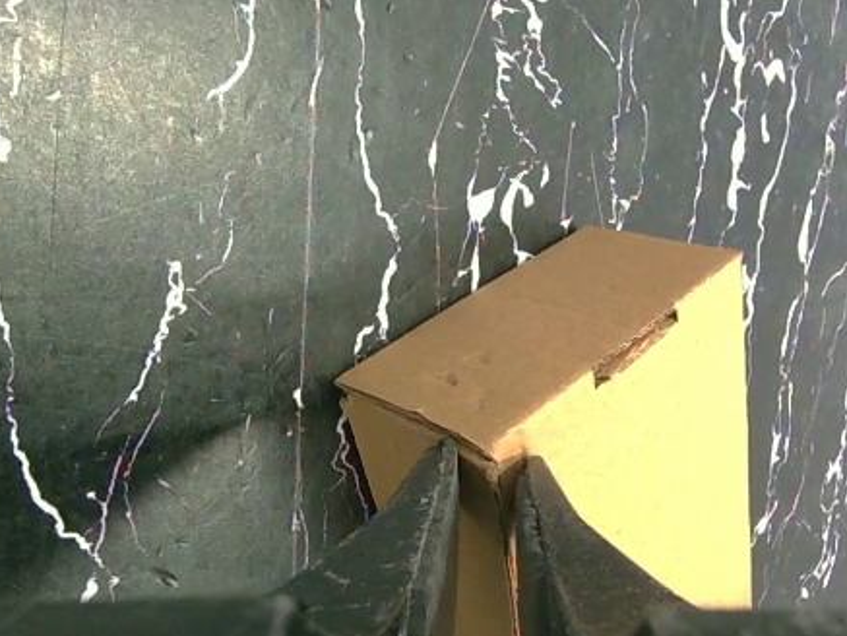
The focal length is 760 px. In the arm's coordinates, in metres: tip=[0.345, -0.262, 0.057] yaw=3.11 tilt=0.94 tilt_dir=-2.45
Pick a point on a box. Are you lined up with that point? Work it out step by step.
Box: at (597, 359)
Spot straight below the gripper: (397, 434)
Offset right in the image ≈ 0.024 m
Offset up in the image ≈ 0.020 m
Image right, in the arm's axes = (cos(yaw), sin(yaw)) = (cos(3.11), sin(3.11)) = (-1.000, 0.032)
Image up, in the arm's axes = (-sin(yaw), cos(yaw)) = (-0.032, -1.000)
Move = offset right × image right + offset up × image up = 0.024 × (-1.000, 0.032) + 0.020 × (-0.032, -1.000) = (-0.025, -0.019) m
New position = tip + move = (0.345, -0.262) + (-0.025, -0.019) = (0.320, -0.281) m
Length of the move = √((-0.025)² + (-0.019)²) = 0.031 m
Lined up (within 0.02 m)? 0.031 ≥ 0.02, so no
